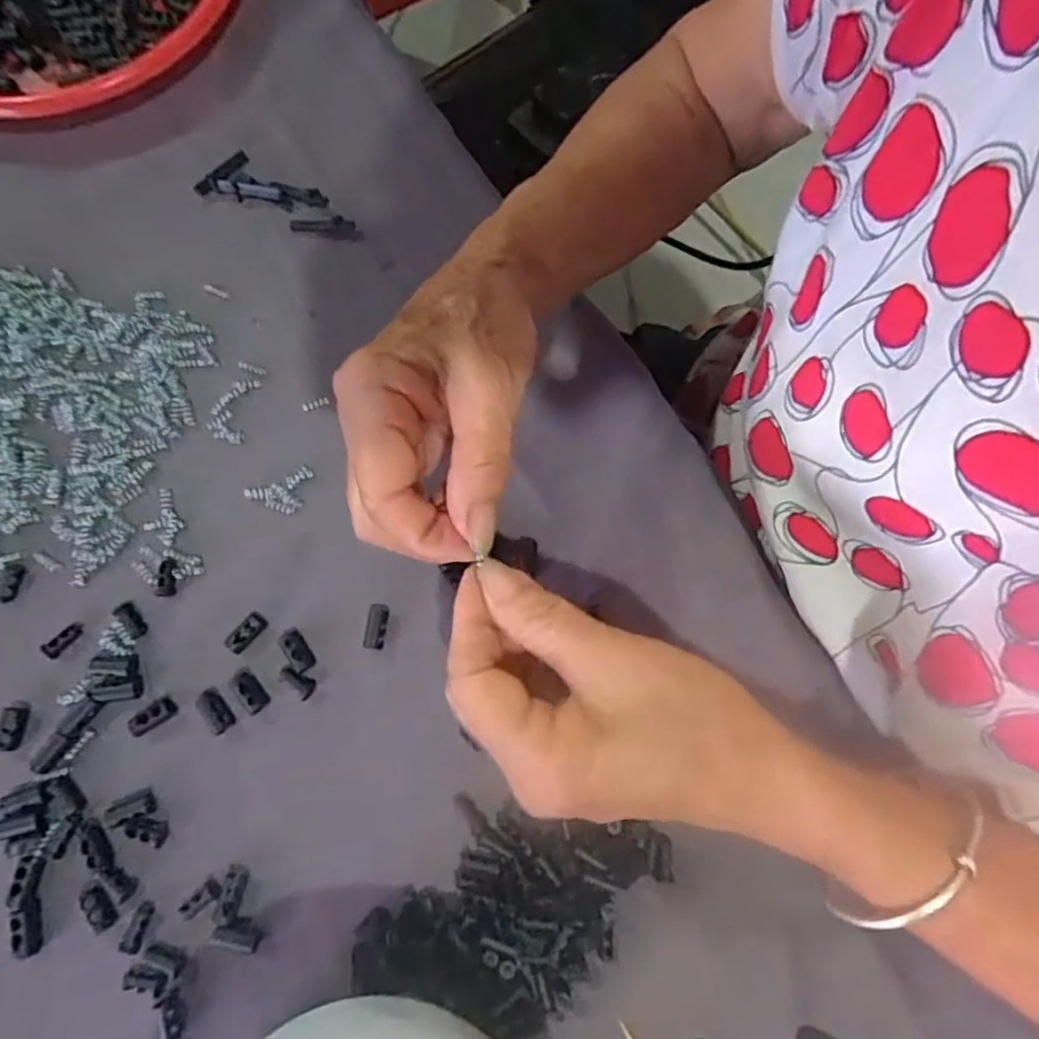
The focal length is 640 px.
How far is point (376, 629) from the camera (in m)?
0.292
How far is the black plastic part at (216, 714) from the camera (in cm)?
28.6
